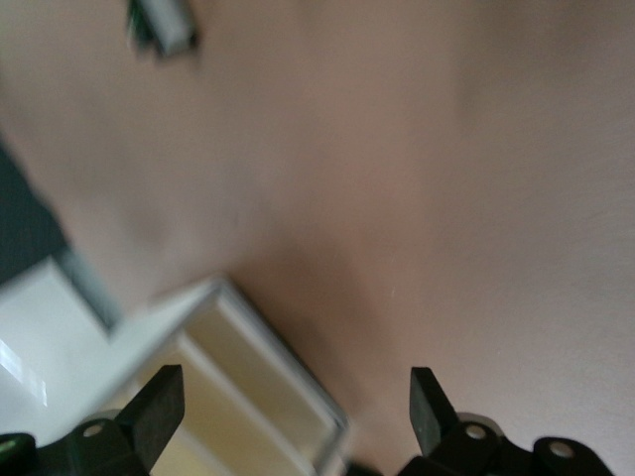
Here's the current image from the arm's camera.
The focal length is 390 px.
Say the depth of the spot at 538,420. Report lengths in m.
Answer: roughly 0.329 m
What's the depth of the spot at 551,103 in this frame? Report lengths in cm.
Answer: roughly 18.8 cm
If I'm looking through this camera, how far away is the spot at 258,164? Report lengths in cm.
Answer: roughly 32.7 cm
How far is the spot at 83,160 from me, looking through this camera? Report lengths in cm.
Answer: roughly 50.4 cm
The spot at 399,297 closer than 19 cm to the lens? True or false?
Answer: false
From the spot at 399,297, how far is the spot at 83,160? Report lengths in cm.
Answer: roughly 44.6 cm
